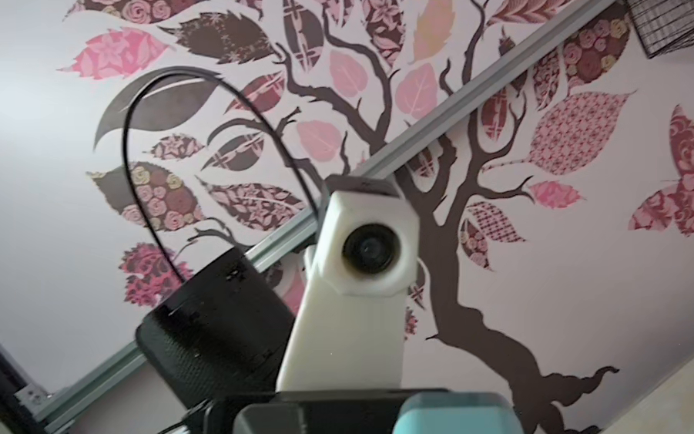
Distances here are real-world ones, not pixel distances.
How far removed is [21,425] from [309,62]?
51.0 cm

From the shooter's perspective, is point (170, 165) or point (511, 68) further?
point (170, 165)

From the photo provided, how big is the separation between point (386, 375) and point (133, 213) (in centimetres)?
54.4

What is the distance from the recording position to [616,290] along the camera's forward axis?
682 millimetres

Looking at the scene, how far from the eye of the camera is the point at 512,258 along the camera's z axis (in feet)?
2.25

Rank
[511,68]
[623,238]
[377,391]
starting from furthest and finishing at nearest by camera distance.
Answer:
[623,238]
[511,68]
[377,391]

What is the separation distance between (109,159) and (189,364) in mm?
460

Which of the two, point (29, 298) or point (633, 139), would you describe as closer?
point (633, 139)

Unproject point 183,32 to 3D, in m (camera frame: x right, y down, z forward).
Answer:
(-0.177, -0.197, 0.662)

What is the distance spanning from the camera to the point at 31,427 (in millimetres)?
683

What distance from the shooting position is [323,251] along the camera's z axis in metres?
0.20

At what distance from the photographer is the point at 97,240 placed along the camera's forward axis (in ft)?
2.27

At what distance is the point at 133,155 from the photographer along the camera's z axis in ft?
2.23

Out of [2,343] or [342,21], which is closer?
[342,21]

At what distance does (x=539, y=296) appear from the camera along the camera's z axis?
27.20 inches

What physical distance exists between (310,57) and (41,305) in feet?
1.36

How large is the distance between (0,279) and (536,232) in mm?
648

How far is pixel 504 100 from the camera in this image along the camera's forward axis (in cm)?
66.3

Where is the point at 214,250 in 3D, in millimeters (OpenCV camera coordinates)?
(-153, 39, 692)

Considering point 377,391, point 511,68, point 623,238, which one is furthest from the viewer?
point 623,238

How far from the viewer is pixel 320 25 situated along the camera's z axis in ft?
2.15

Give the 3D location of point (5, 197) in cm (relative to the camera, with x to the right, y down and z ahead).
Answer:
(-37.0, -1.8, 68.9)

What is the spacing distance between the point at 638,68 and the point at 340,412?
0.66 meters
